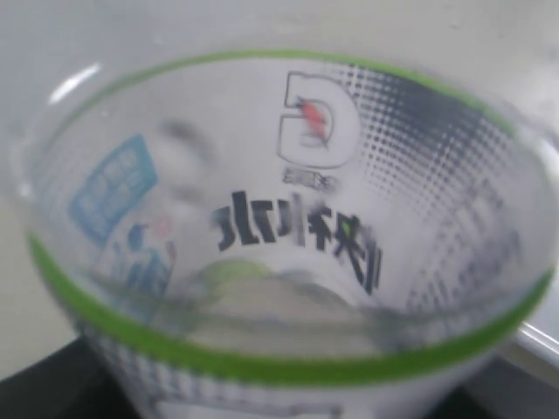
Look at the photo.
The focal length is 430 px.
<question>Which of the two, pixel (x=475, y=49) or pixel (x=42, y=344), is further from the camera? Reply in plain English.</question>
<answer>Depth comparison of pixel (x=475, y=49) and pixel (x=42, y=344): the farther is pixel (x=475, y=49).</answer>
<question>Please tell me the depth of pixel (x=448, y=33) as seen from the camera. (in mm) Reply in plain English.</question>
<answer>Pixel (x=448, y=33) lies at roughly 520 mm from the camera.</answer>
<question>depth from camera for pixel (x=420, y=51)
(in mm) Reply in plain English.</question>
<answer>Seen from the camera, pixel (x=420, y=51) lies at a depth of 481 mm.</answer>
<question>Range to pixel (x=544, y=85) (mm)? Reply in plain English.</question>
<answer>Pixel (x=544, y=85) appears at a camera distance of 412 mm.</answer>
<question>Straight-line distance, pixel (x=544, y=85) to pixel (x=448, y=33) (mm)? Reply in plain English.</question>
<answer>Pixel (x=448, y=33) lies at a distance from pixel (x=544, y=85) of about 148 mm.</answer>
